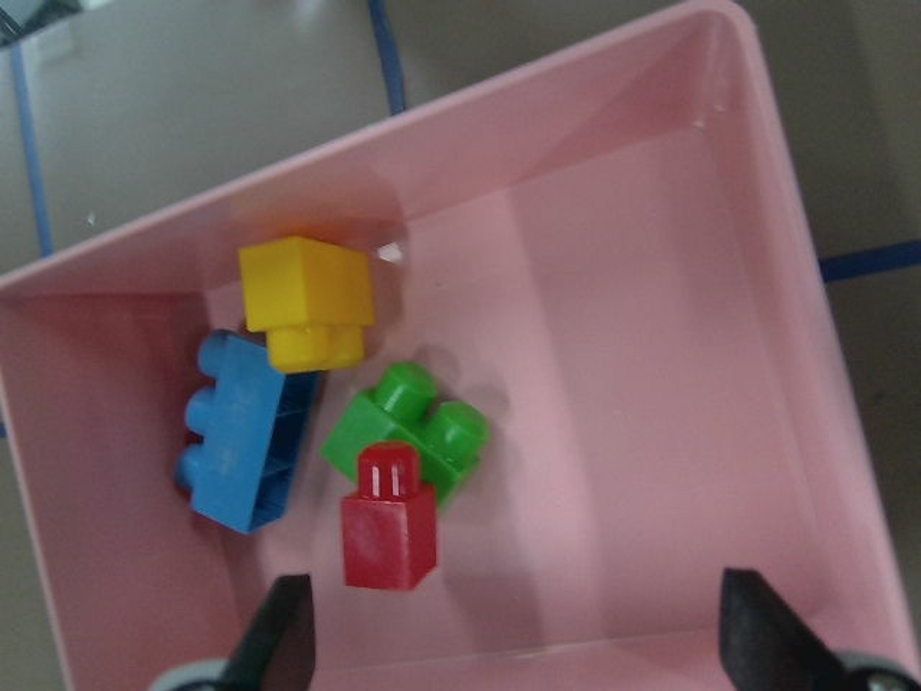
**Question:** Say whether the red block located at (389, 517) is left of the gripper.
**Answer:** Yes

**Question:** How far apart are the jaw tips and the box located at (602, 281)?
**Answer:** 17.9 centimetres

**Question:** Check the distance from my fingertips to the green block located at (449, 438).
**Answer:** 14.6 centimetres

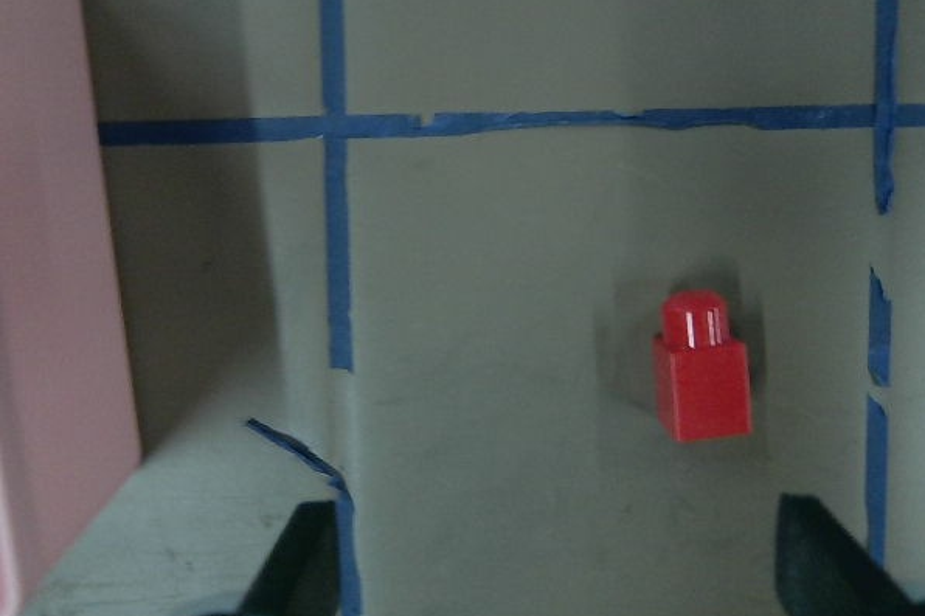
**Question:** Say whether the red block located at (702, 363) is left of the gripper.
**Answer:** No

